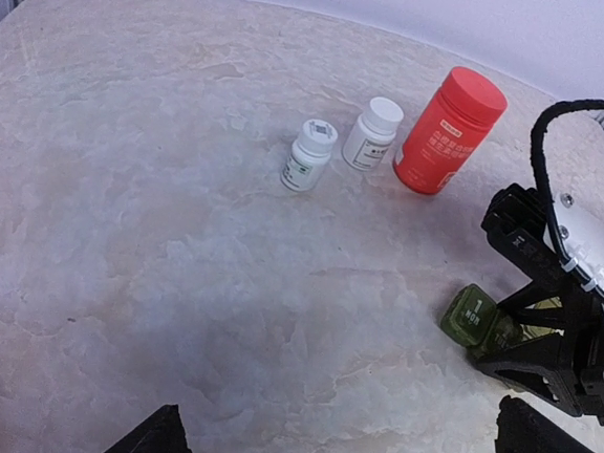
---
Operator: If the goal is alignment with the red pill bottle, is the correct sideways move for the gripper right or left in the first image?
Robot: right
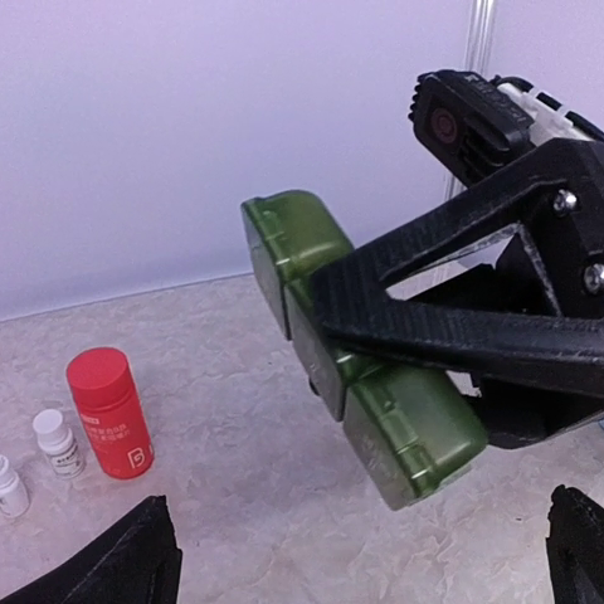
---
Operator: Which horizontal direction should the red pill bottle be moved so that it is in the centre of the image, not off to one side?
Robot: right
